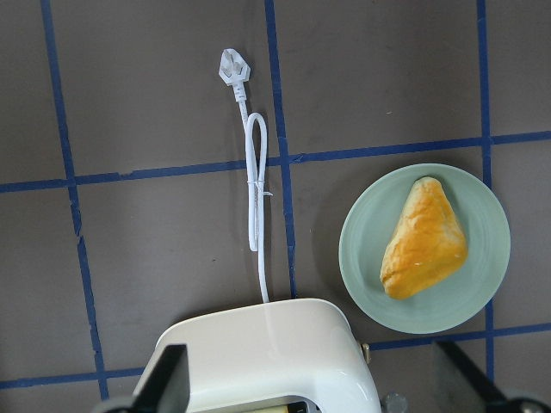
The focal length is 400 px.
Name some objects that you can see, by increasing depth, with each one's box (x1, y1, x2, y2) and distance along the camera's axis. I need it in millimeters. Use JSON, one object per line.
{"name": "white toaster", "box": [134, 299, 381, 413], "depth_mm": 359}
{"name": "golden brown pastry", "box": [381, 177, 467, 299], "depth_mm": 430}
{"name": "light green plate", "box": [339, 163, 511, 334], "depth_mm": 471}

